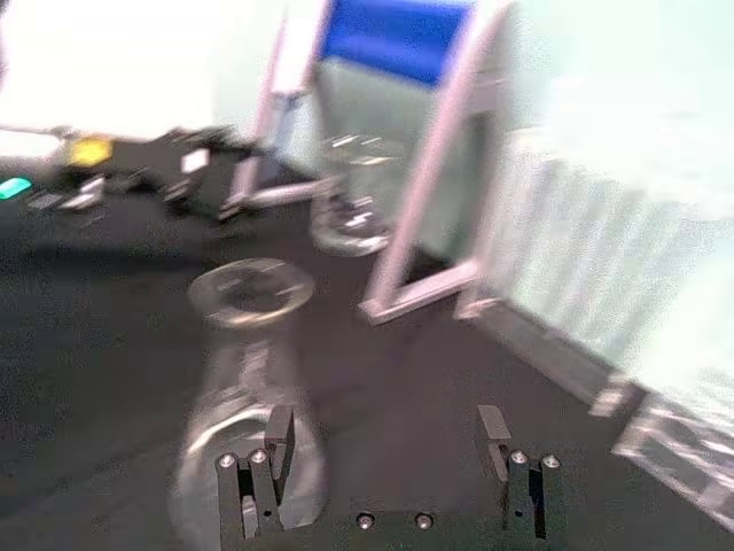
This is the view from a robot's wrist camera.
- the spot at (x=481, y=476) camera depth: 11.8 inches
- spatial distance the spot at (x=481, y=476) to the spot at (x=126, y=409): 9.6 inches
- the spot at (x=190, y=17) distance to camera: 36.5 inches
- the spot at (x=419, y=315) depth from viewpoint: 17.6 inches
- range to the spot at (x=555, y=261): 17.4 inches
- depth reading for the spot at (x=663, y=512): 11.6 inches
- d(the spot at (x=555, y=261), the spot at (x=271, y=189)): 15.3 inches
